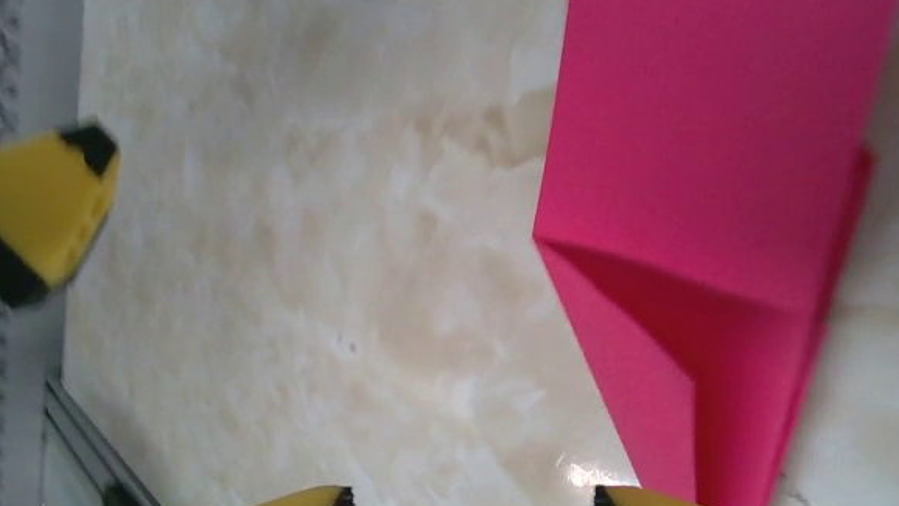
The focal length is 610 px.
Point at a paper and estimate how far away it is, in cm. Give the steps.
Pixel: (708, 172)
Opposite edges: (547, 153), (857, 215)
Apparent size = √((857 − 547)² + (215 − 153)²) = 316 px
True size ≈ 9.0 cm
Depth = focal length × true size / apparent size = 610 × 9.0 / 316 = 17.4 cm
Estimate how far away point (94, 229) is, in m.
0.243
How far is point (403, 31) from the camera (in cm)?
24.8
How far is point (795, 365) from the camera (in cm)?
14.9
